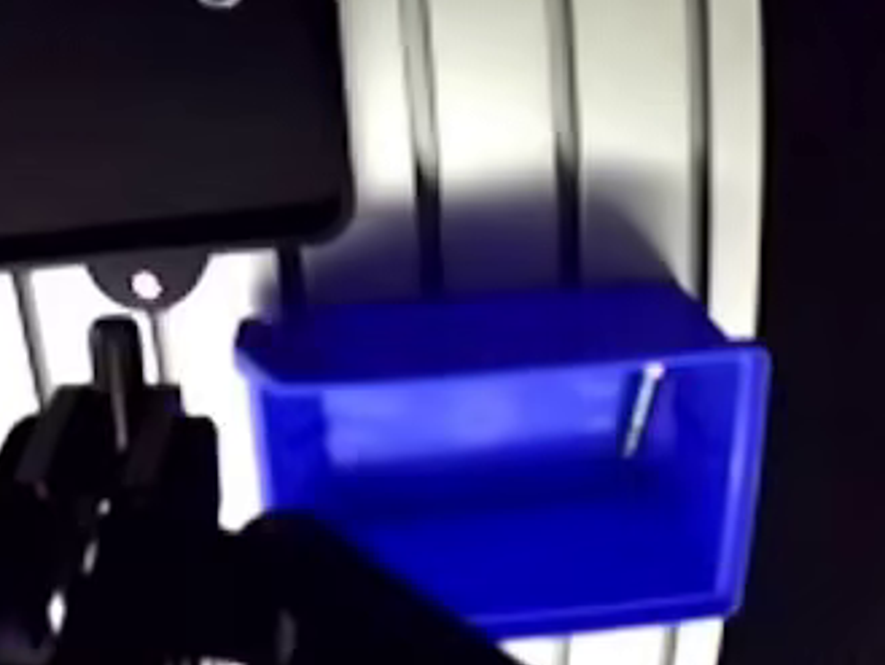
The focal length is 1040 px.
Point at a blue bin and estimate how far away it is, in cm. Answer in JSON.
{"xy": [512, 432], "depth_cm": 38.5}
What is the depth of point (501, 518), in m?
0.386
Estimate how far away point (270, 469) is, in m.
0.352
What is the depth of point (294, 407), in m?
0.362
